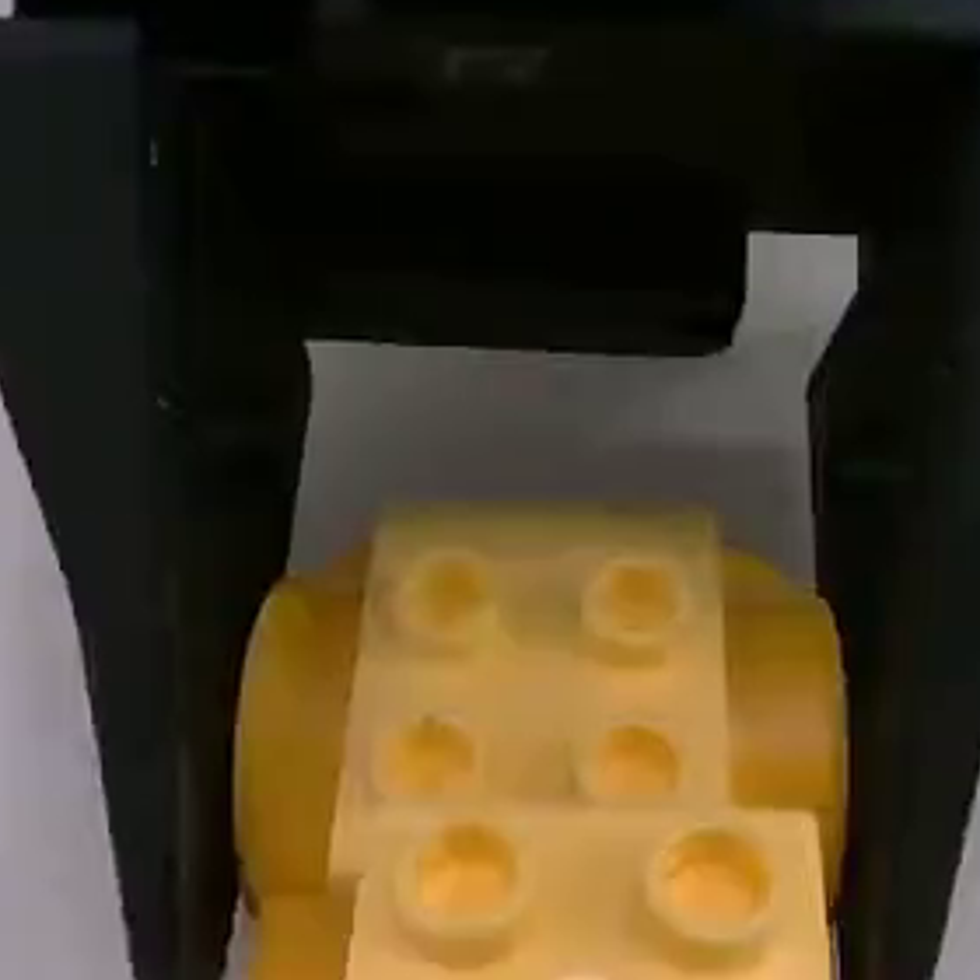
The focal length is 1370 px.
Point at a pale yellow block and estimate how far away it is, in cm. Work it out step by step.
Pixel: (544, 652)
Edge pixels: (350, 697), (727, 678)
Apparent size = sqrt((727 - 350)**2 + (697 - 678)**2) = 377 px
Real size ~ 3.2 cm
Distance from the camera = focal length * real size / apparent size = 1370 * 3.2 / 377 = 11.6 cm
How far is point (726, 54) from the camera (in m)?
0.104
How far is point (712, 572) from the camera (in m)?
0.123
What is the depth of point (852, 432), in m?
0.141
